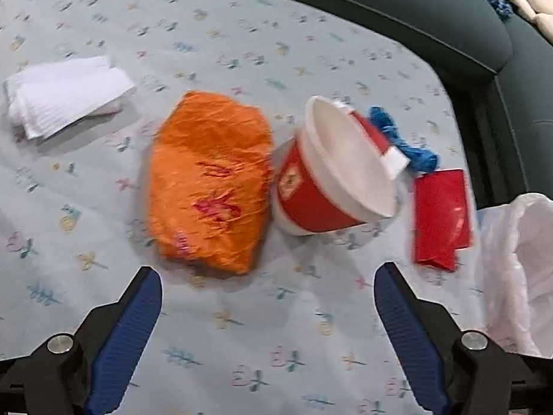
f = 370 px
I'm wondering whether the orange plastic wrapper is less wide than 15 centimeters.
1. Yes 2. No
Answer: 1
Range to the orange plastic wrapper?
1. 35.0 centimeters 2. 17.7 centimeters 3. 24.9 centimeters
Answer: 3
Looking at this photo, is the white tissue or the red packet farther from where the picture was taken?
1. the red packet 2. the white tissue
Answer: 1
